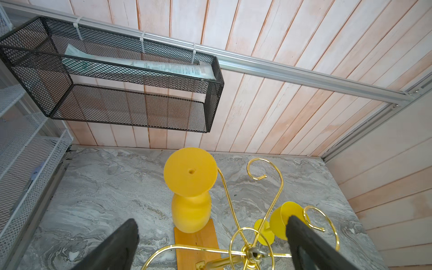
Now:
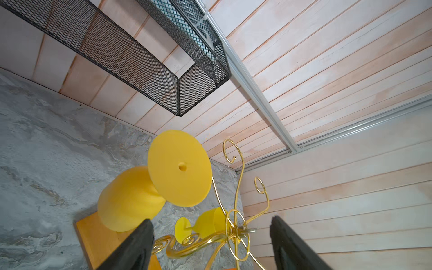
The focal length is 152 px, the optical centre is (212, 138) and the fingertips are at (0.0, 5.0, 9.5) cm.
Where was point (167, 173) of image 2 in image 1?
[180, 178]
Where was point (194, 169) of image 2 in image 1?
[200, 170]
